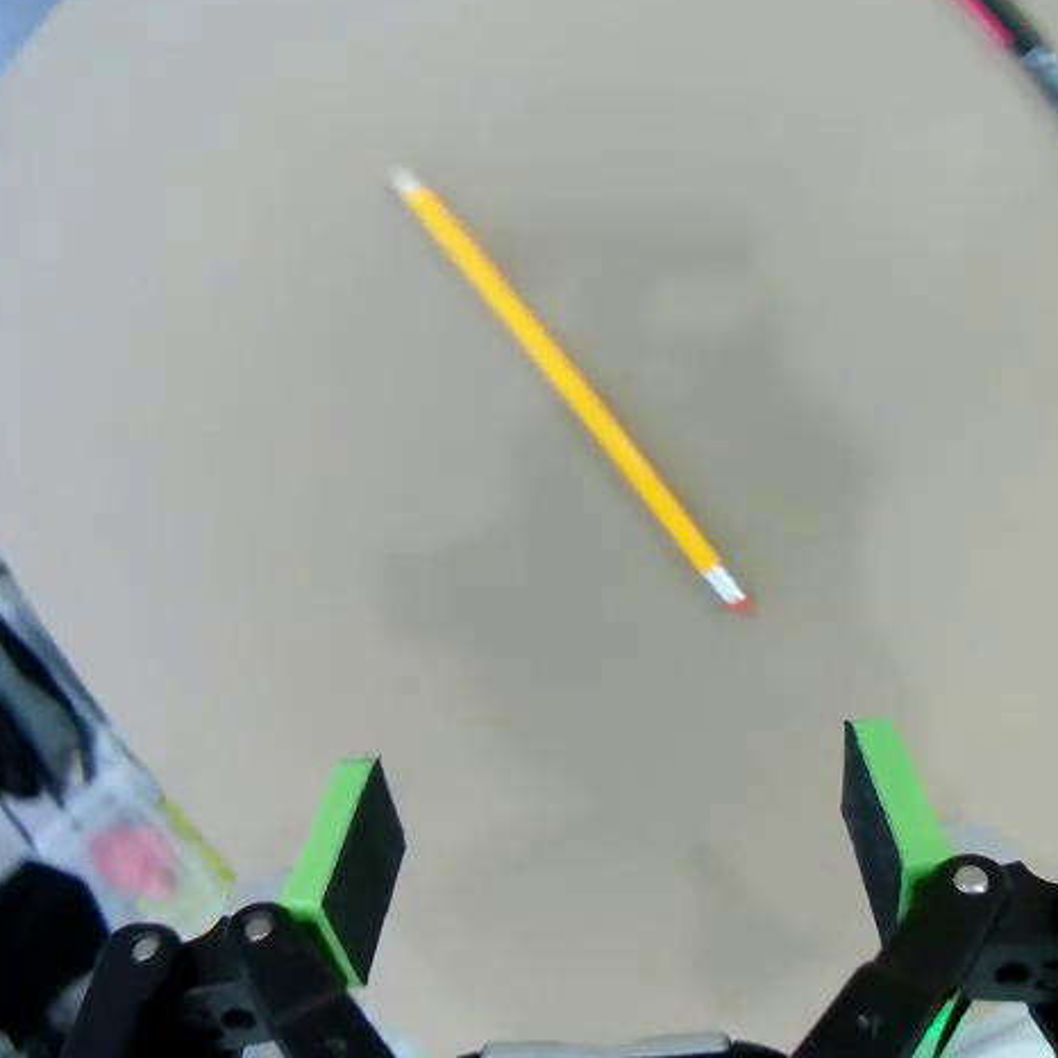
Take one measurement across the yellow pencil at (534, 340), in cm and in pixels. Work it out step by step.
Physical size ≈ 18.9 cm
Edges: (399, 171), (749, 609)
Size in the image = √((749 − 399)² + (609 − 171)²) = 561 px
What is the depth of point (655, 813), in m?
0.297
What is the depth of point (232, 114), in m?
0.251
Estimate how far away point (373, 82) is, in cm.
24.5
